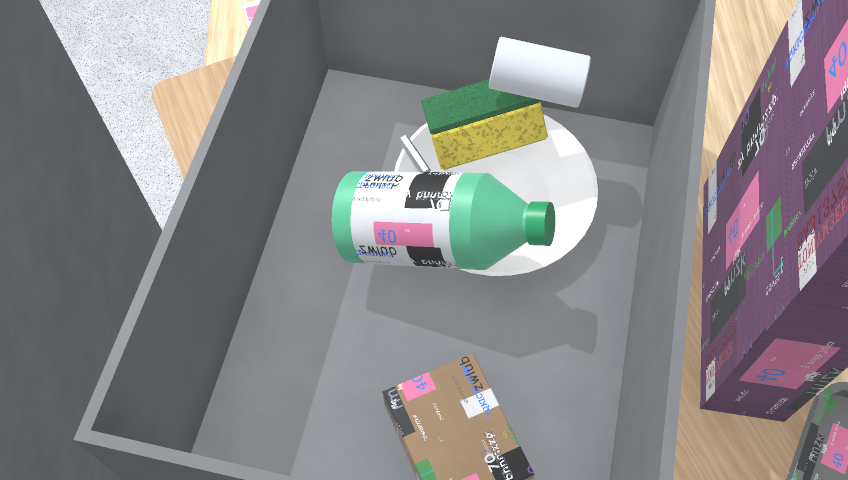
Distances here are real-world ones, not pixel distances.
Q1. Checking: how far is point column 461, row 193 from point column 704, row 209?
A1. 23.1 centimetres

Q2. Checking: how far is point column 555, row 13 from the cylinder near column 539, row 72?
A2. 6.6 centimetres

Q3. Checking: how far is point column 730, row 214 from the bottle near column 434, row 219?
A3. 21.2 centimetres

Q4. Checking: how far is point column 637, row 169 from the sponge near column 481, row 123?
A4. 15.3 centimetres

